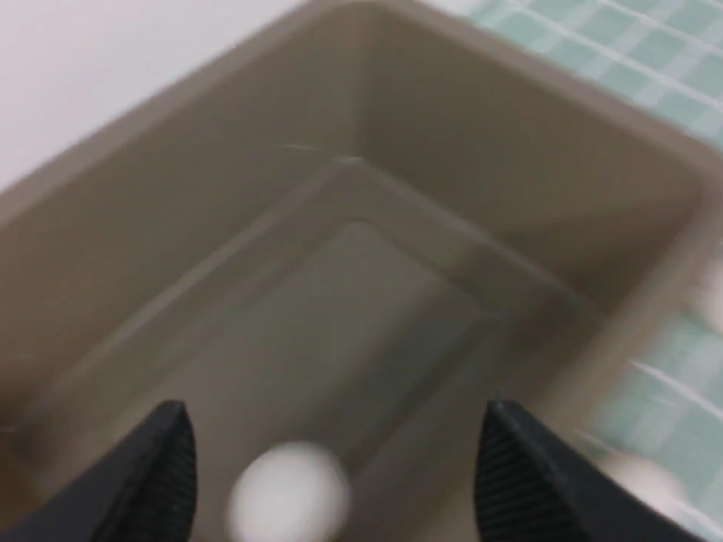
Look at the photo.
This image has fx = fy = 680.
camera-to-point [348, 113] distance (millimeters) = 357
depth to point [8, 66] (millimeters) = 309
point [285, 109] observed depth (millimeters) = 313
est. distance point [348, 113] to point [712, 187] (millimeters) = 173
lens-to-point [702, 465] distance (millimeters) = 290
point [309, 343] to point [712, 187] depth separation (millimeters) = 43
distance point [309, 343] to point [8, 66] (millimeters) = 189
